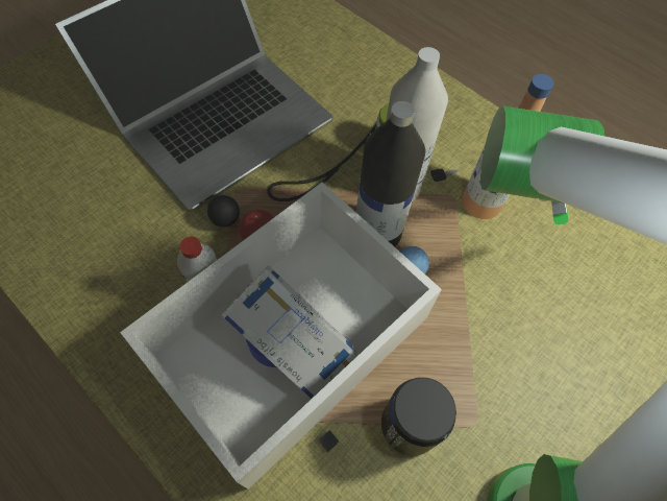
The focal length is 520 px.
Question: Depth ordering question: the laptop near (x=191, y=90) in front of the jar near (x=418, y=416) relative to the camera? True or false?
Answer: false

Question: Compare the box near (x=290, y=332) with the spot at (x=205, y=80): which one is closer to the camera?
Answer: the box near (x=290, y=332)

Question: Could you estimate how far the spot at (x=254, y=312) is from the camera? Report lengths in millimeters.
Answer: 729 millimeters

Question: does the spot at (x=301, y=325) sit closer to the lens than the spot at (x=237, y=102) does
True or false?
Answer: true

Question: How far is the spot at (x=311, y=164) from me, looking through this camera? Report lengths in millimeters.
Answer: 1012 millimeters

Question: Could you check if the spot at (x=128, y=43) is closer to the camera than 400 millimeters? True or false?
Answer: false

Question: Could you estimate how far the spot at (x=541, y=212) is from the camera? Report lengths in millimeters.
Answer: 975 millimeters

